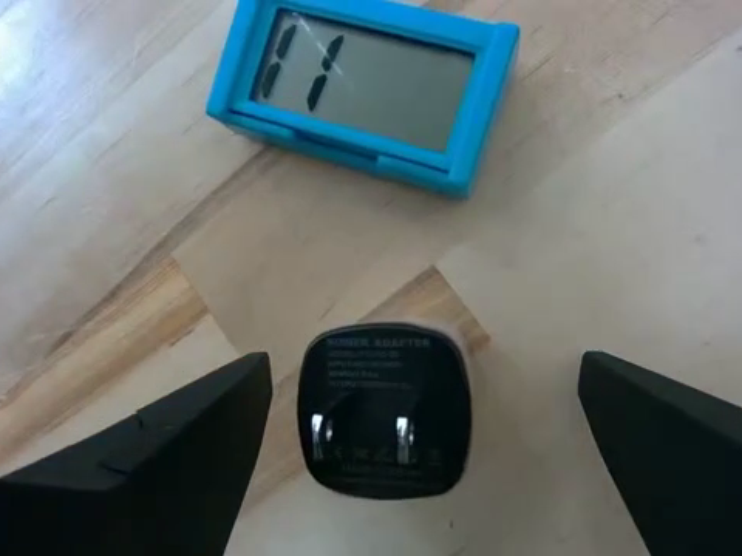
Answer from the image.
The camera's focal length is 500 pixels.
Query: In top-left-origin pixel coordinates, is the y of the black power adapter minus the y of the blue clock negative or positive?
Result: Positive.
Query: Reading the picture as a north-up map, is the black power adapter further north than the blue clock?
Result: No.
